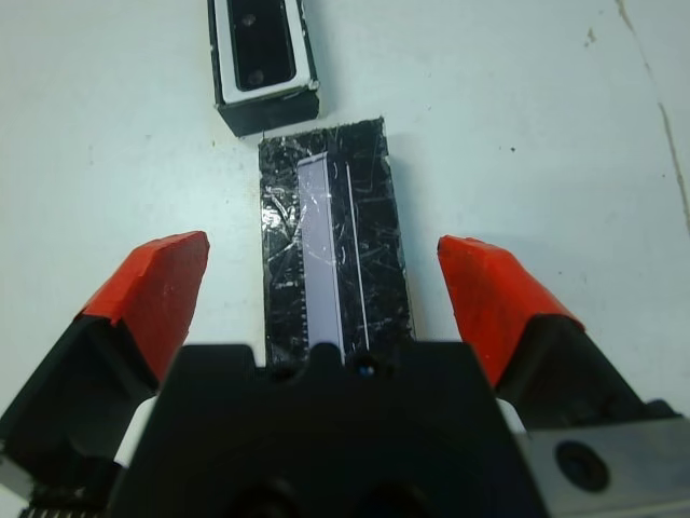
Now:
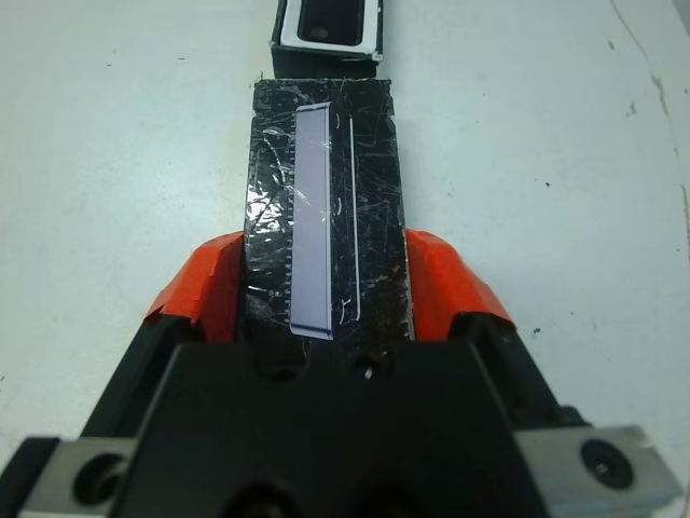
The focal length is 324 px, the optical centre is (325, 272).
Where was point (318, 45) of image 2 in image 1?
[259, 92]
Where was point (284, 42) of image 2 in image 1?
[227, 100]
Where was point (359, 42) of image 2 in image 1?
[294, 74]
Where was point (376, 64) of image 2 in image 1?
[315, 91]
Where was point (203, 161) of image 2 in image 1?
[194, 226]
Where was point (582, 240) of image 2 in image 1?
[558, 197]
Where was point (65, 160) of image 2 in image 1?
[87, 259]
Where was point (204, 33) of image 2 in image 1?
[160, 104]
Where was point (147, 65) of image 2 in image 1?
[123, 152]
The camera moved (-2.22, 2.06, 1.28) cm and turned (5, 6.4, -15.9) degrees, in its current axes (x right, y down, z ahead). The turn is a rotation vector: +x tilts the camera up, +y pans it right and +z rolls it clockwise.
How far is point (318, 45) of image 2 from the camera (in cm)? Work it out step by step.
Same point in image 1: (259, 92)
Lens distortion: small
Without the rotation = (259, 92) rotated by (-5, -6.4, 15.9) degrees = (272, 108)
Parallax in y = 108 − 45 = 63 px
Pixels from centre = 108 − 272 = -164 px
Depth = (focal length × move down − pixels from centre × move ahead) ÷ parallax = (324 × 2.06 − (-164) × 1.28) ÷ 63 = (667.44 − (-209.92)) ÷ 63 = 877.36 ÷ 63 = 13.9 cm
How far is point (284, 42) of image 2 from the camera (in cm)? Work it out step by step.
Same point in image 1: (227, 100)
Lens distortion: small
Without the rotation = (227, 100) rotated by (-5, -6.4, 15.9) degrees = (239, 105)
Parallax in y = 105 − 42 = 63 px
Pixels from centre = 105 − 272 = -167 px
Depth = (focal length × move down − pixels from centre × move ahead) ÷ parallax = (324 × 2.06 − (-167) × 1.28) ÷ 63 = (667.44 − (-213.76)) ÷ 63 = 881.2 ÷ 63 = 14.0 cm
